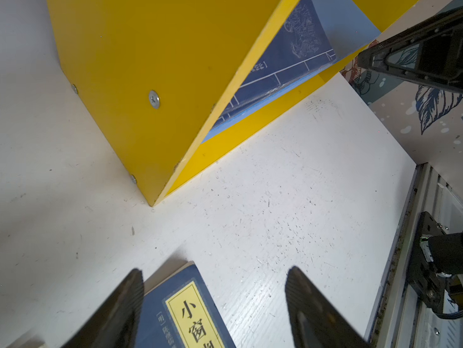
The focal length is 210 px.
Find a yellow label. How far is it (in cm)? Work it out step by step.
Location: (193, 322)
Edges: (177, 328), (208, 314)
Apparent size = √((208 − 177)² + (328 − 314)²) = 34 px
True size ≈ 3.0 cm
Distance from the camera = focal length × true size / apparent size = 210 × 3.0 / 34 = 18.5 cm
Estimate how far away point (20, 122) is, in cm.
22.1
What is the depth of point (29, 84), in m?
0.240
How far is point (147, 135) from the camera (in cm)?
16.2
